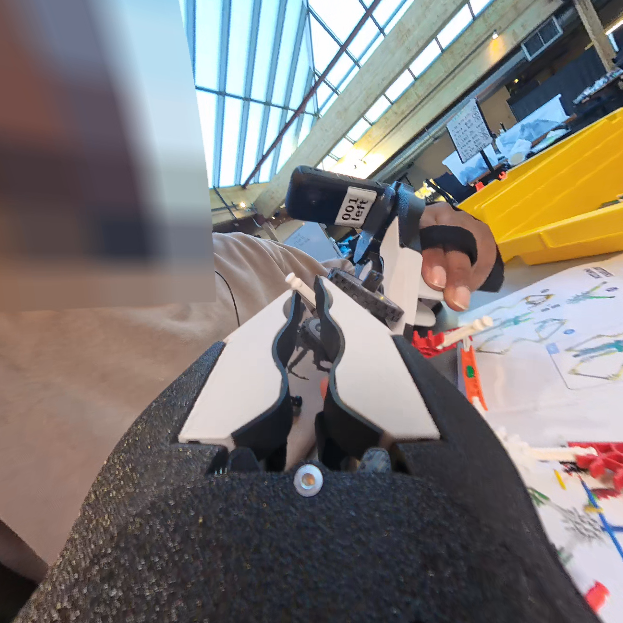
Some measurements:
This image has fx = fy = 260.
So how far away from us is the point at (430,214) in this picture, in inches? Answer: 8.4 inches
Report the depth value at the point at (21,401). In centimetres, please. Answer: 17.8 centimetres
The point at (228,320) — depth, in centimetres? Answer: 30.4 centimetres
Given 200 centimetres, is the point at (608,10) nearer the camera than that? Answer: no
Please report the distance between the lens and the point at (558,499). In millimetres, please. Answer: 122 millimetres
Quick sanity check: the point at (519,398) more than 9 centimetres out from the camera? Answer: yes
